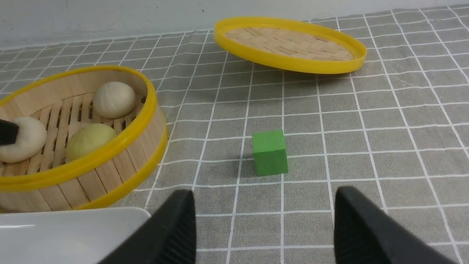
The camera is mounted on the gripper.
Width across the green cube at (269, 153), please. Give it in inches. 1.3
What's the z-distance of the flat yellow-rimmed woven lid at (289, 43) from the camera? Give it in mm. 636
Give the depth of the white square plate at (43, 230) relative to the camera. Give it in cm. 39.7
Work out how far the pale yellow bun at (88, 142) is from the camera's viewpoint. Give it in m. 0.422
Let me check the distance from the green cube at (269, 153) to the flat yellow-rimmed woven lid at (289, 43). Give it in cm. 27.2
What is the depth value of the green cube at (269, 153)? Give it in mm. 414
